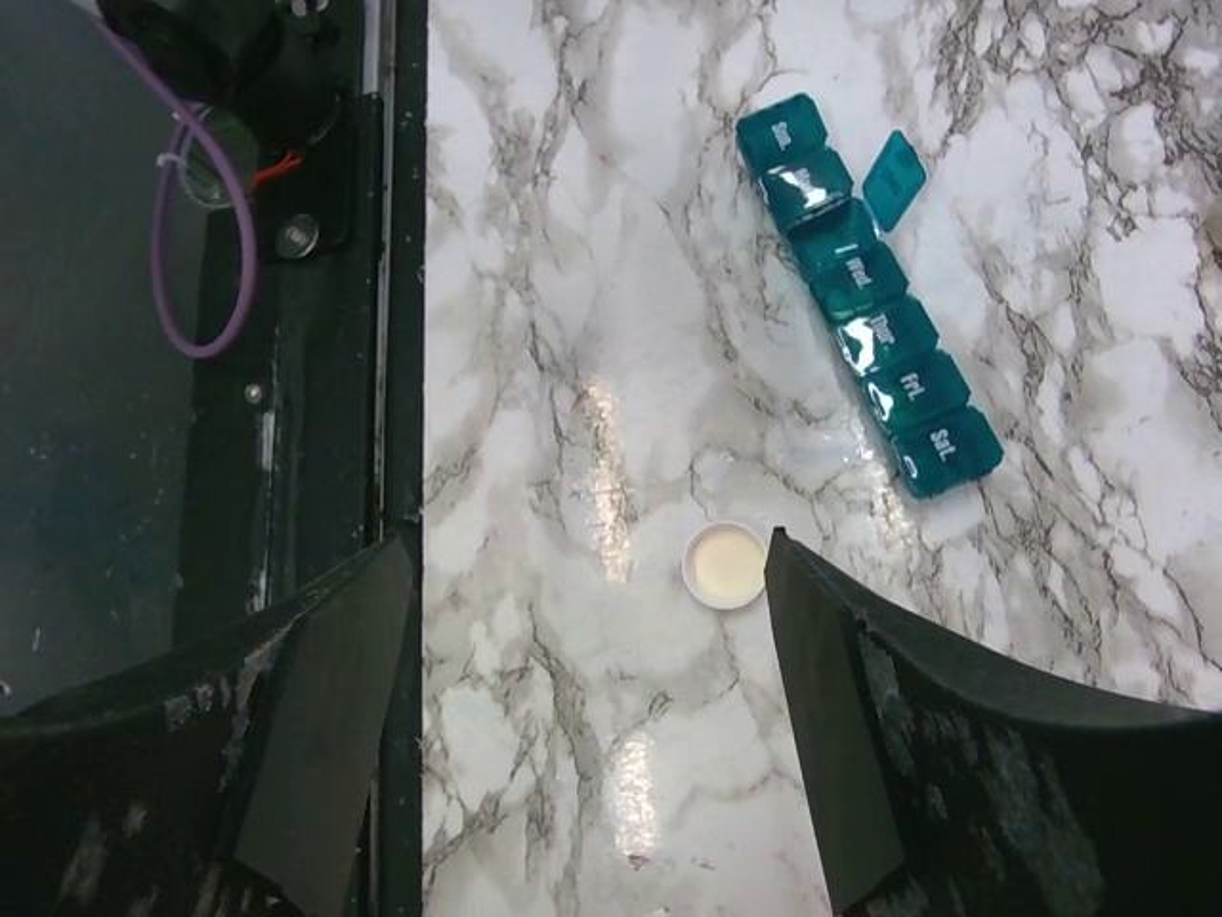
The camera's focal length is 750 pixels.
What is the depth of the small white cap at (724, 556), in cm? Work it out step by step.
True span ≈ 4.1 cm
Edge pixels: (724, 522), (724, 610)
Span in the image = 610 - 522 = 88 px
Depth = focal length × true span / span in the image = 750 × 4.1 / 88 = 34.9 cm
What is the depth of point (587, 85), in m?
0.435
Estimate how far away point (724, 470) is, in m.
0.362
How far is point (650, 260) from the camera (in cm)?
39.8
